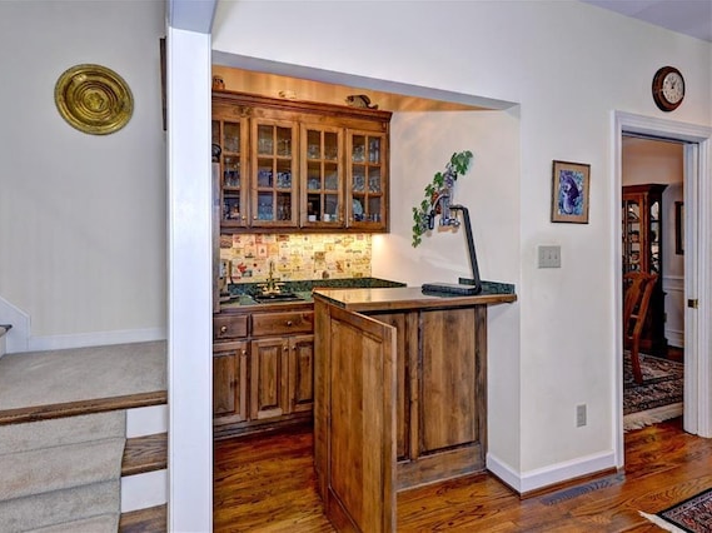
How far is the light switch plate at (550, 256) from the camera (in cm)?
229.1
